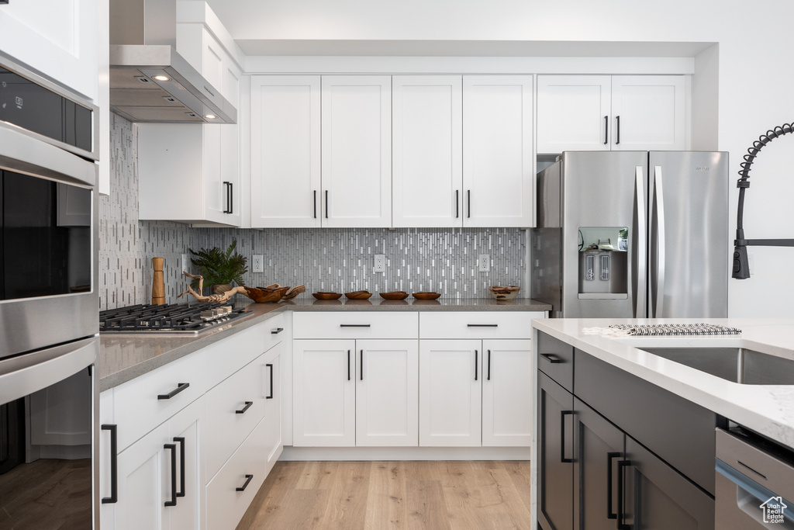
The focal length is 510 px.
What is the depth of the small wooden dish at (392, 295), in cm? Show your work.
Endpoints: (379, 295), (408, 295)
True size: about 18.2 cm
Size in pixels = 408 - 379 = 29 px
Distance from the camera = focal length * true size / size in pixels = 510 * 18.2 / 29 = 320.1 cm
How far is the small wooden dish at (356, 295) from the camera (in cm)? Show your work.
Endpoints: (344, 295), (372, 295)
True size: about 17.2 cm
Size in pixels = 372 - 344 = 28 px
Distance from the camera = focal length * true size / size in pixels = 510 * 17.2 / 28 = 313.3 cm
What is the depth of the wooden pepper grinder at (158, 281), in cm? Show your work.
Endpoints: (158, 257), (158, 304)
True size: about 24.1 cm
Size in pixels = 304 - 257 = 47 px
Distance from the camera = focal length * true size / size in pixels = 510 * 24.1 / 47 = 261.5 cm
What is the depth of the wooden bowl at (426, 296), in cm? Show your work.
Endpoints: (411, 295), (441, 295)
True size: about 18.3 cm
Size in pixels = 441 - 411 = 30 px
Distance from the camera = focal length * true size / size in pixels = 510 * 18.3 / 30 = 311.1 cm
